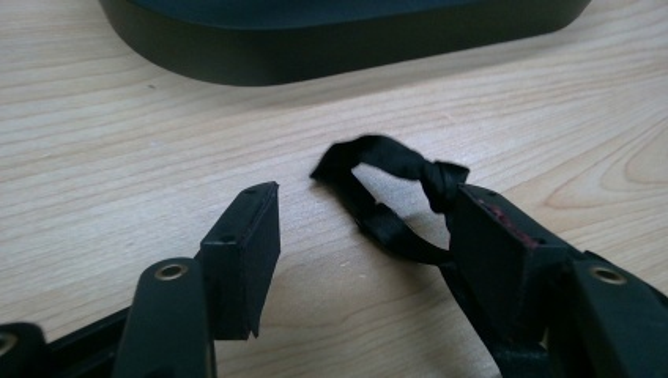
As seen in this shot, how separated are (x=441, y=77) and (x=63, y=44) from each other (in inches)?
6.88

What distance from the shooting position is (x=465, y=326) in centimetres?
11.4

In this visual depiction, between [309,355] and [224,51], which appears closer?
[309,355]

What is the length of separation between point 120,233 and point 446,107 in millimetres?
143

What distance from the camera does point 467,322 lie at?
11.5 centimetres

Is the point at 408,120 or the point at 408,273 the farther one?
the point at 408,120

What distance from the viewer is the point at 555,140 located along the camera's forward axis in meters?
0.158

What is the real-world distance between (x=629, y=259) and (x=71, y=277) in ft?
0.660

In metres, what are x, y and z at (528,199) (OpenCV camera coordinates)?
(0.081, 0.004, 0.141)

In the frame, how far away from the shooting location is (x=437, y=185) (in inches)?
4.16

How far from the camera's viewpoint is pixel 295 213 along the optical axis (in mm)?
127

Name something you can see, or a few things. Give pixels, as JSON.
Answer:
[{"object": "black bow tie", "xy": [394, 189]}]

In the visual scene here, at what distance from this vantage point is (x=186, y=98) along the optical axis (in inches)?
5.72

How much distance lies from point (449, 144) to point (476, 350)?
82mm

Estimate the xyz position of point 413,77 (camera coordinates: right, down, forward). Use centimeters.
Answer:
(3.9, -5.4, 16.6)

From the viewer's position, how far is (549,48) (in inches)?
7.46

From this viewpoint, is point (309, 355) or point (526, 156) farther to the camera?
point (526, 156)

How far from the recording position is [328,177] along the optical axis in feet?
0.436
